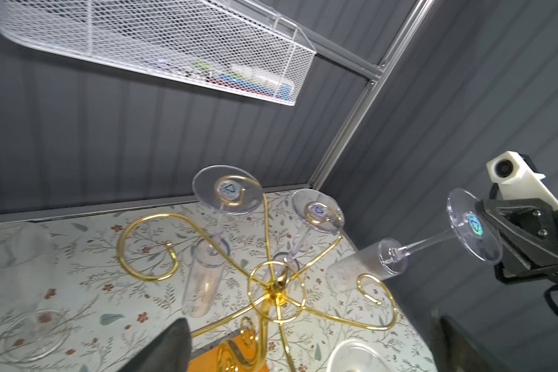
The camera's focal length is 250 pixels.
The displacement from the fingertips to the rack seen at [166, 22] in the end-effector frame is 7 inches to the left, 5 inches up and 12 inches forward.
